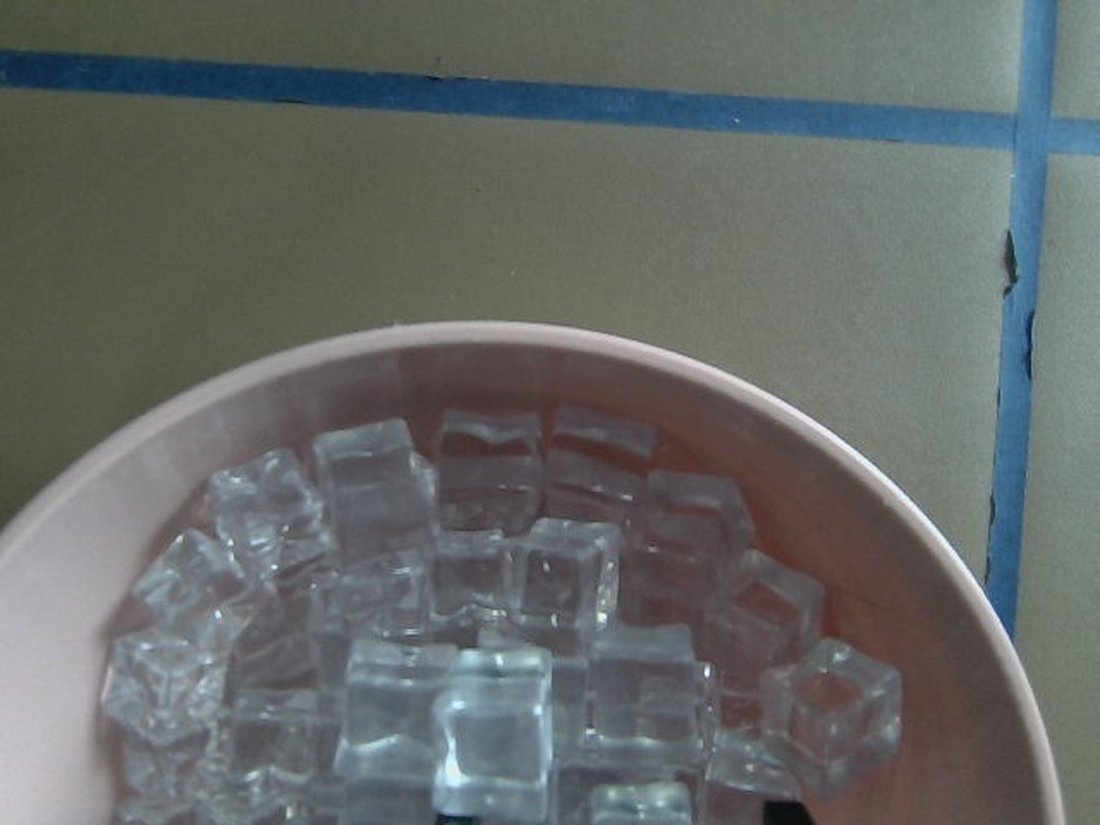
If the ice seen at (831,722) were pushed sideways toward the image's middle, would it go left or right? Left.
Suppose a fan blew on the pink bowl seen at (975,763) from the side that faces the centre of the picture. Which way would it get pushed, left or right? Right.
